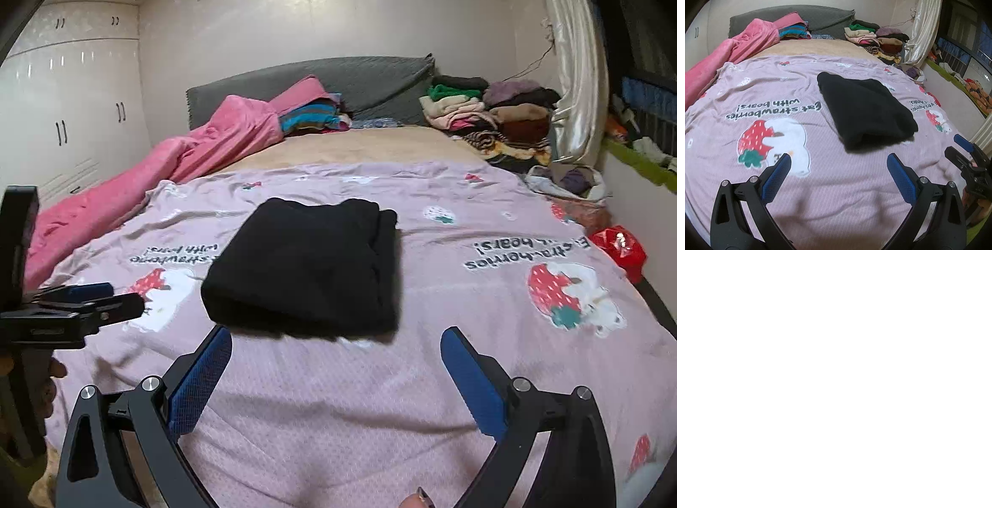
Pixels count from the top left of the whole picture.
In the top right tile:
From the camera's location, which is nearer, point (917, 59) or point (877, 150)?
point (877, 150)

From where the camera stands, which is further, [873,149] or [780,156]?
[873,149]

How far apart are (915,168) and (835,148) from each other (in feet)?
0.582

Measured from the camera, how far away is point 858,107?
214mm

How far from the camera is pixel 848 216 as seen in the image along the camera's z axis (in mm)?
133

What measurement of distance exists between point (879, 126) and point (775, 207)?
21.7 centimetres

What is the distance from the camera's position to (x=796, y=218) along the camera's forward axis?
0.381 ft

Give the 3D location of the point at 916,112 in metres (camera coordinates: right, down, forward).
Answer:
(0.287, -0.036, 0.367)

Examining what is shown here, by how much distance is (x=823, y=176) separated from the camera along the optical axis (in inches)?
6.64

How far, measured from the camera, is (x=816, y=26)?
55.04 inches

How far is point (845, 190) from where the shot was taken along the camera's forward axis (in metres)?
0.157

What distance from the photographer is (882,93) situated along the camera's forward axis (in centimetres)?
30.3

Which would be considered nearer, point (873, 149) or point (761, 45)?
point (873, 149)

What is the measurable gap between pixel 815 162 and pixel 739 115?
0.753 feet

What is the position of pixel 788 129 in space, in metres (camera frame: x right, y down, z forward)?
(-0.104, 0.013, 0.230)

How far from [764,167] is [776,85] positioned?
25.6cm

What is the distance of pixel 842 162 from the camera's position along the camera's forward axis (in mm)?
198
